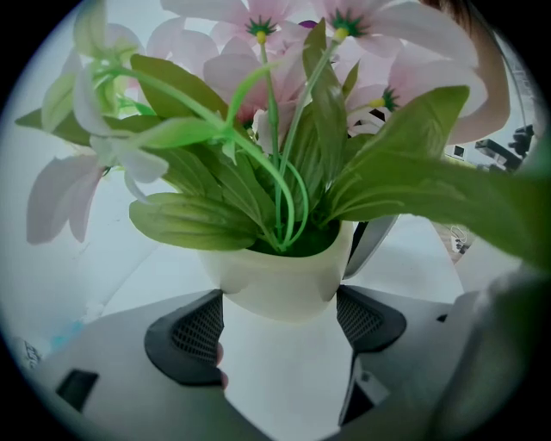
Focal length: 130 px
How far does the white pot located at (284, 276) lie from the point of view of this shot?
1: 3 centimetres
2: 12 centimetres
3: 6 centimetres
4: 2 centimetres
3
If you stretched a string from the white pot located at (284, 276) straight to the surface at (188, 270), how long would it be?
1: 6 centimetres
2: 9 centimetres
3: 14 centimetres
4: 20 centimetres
4
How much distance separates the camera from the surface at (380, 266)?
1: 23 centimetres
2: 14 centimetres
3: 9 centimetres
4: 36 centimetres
2
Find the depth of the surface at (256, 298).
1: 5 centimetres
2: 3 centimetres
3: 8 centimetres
3
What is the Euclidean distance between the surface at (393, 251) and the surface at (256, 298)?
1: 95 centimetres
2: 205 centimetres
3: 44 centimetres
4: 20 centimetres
4
